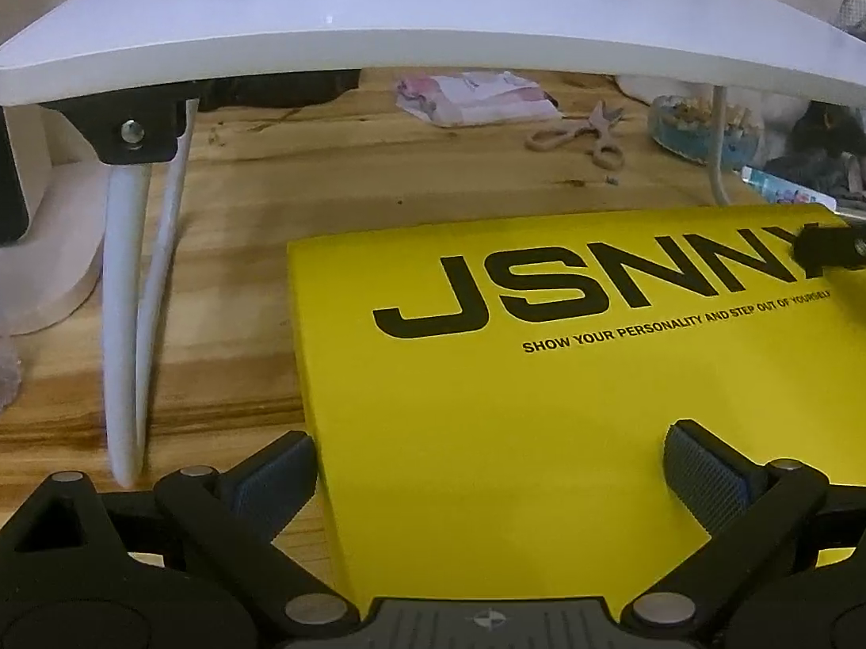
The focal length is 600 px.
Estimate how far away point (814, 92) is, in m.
0.176
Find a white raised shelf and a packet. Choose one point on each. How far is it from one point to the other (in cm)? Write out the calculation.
White raised shelf: at (457, 20), depth ≈ 14.0 cm
Packet: at (481, 95), depth ≈ 62.7 cm
Offset in the image plane ≈ 15.0 cm
Depth offset = 62.7 - 14.0 = 48.7 cm
Total distance = √(offset in the image plane² + depth offset²) = √(15.0² + 48.7²) = 51.0 cm
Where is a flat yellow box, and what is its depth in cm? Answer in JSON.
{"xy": [608, 384], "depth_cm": 16.8}
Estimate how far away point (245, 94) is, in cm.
58.9
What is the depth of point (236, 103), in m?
0.594
